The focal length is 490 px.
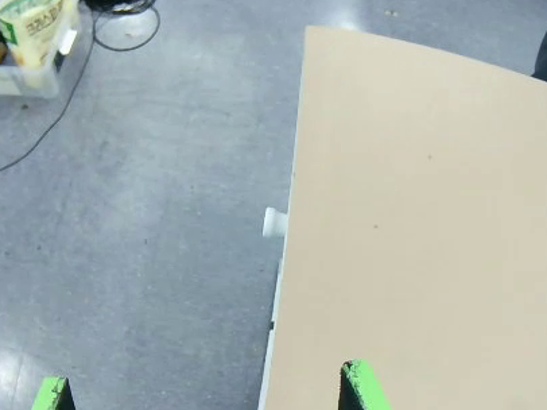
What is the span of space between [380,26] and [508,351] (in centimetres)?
159.1

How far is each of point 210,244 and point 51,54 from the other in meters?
0.817

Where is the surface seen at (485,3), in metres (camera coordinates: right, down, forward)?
(0.944, -0.891, 1.896)

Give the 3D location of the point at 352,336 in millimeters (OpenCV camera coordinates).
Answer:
(66, 106, 385)

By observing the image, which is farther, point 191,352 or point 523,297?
point 191,352

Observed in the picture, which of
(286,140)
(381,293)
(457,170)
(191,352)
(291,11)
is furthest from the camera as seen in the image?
(291,11)

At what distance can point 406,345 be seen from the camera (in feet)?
1.269

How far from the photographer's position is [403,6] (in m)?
1.813

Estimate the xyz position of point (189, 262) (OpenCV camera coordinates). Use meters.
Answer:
(-0.232, 0.157, 1.330)

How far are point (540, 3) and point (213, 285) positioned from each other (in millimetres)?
1992

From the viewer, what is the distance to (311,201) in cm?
42.9

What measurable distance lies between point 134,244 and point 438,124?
1046 millimetres

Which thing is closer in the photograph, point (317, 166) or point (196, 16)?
point (317, 166)

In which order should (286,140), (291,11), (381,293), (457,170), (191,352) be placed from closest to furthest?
1. (381,293)
2. (457,170)
3. (191,352)
4. (286,140)
5. (291,11)

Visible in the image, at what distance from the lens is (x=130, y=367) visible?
1.203 meters

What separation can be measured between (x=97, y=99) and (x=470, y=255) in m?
1.397

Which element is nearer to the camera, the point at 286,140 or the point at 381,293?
the point at 381,293

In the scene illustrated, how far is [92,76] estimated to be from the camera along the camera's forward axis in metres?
1.561

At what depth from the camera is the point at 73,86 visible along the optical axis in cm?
154.0

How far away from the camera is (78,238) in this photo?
4.375ft

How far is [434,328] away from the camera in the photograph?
396 millimetres

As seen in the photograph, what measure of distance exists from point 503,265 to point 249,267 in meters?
0.962

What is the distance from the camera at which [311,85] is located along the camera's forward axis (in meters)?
0.480
